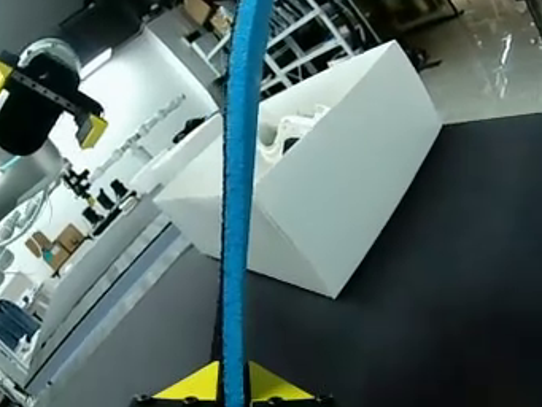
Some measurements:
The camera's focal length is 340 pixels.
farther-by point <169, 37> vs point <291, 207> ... 412 centimetres
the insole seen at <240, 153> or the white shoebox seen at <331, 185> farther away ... the white shoebox
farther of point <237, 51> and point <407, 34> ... point <407, 34>
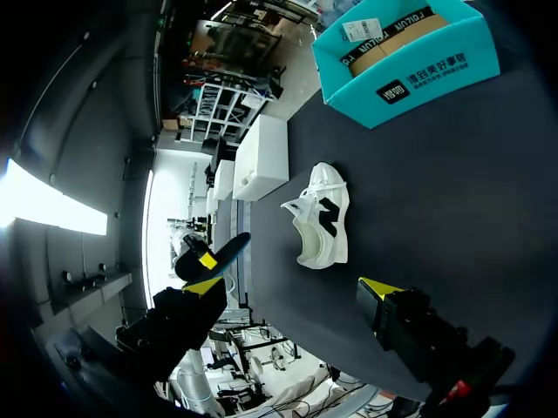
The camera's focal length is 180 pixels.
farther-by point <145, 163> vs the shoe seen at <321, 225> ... 322 centimetres
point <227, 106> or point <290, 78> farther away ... point <227, 106>
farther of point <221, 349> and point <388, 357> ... point <221, 349>
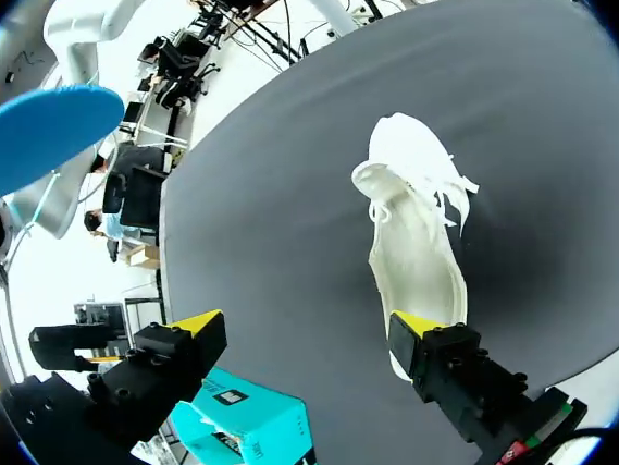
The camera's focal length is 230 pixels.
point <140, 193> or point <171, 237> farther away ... point <140, 193>
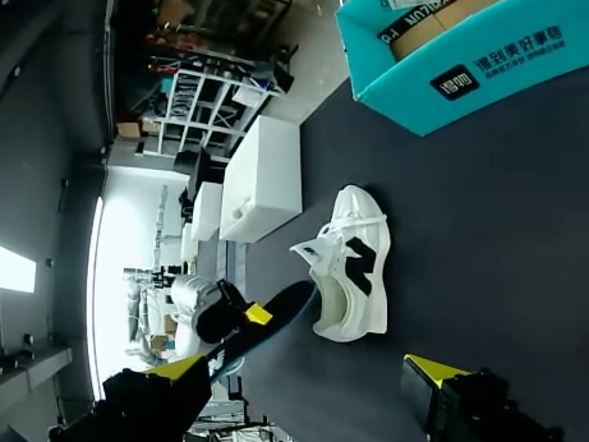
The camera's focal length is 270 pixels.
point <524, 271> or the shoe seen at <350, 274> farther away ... the shoe seen at <350, 274>
